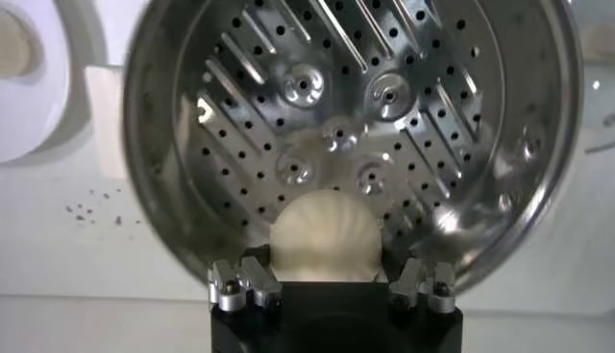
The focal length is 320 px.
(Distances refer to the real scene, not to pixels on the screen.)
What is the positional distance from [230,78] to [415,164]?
0.176 meters

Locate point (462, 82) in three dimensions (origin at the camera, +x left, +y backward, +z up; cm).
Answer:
(-12.5, -25.8, 7.8)

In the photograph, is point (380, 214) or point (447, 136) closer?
point (447, 136)

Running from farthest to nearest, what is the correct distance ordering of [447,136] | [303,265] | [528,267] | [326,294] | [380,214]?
[528,267], [380,214], [447,136], [303,265], [326,294]

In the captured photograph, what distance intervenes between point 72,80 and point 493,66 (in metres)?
0.464

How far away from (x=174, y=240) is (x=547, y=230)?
0.547 m

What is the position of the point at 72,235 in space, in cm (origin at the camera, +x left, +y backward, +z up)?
(36.4, -47.6, -8.8)

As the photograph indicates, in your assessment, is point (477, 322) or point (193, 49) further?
point (477, 322)

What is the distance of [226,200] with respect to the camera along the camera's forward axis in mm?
296

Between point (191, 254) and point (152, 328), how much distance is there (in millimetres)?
334

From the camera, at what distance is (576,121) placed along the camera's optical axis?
0.202 meters

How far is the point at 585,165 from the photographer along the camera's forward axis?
1.482 feet

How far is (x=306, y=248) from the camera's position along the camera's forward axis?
0.729 ft

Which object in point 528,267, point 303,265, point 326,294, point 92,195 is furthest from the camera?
point 528,267

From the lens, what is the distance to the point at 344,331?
12.9 centimetres

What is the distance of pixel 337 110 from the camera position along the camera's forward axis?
0.864ft

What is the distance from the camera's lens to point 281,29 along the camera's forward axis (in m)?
0.240

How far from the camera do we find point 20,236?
47.4 centimetres

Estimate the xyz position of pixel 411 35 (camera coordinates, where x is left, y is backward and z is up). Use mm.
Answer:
(-78, -244, 111)

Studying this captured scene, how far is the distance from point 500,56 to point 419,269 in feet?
0.613

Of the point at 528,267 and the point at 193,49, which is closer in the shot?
the point at 193,49

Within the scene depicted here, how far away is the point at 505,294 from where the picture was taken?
551 mm

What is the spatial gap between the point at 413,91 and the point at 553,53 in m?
0.093
